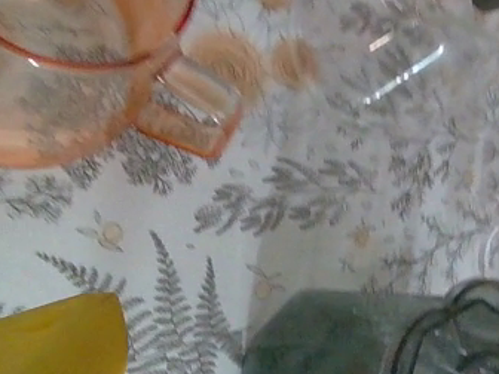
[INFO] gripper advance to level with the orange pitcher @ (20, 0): 15.7 cm.
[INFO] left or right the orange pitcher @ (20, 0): Left.
